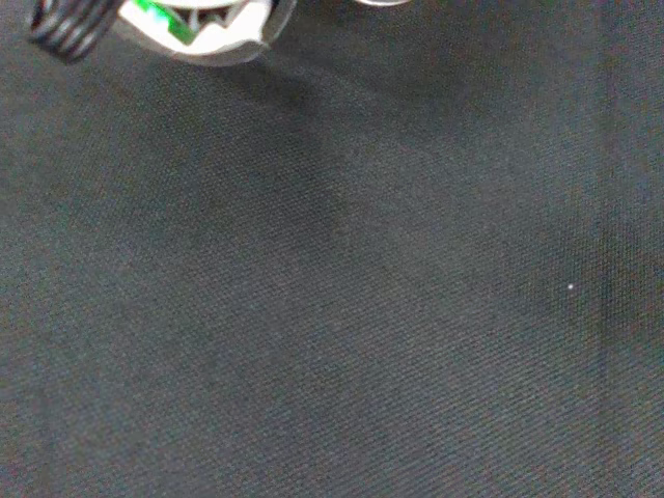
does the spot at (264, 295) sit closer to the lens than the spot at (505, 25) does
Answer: Yes.
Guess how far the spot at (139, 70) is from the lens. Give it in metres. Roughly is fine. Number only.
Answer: 0.13
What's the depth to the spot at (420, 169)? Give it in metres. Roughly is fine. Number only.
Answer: 0.13
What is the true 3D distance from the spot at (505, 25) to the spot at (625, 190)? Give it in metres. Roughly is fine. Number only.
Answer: 0.05
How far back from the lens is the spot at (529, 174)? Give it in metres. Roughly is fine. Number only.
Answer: 0.13
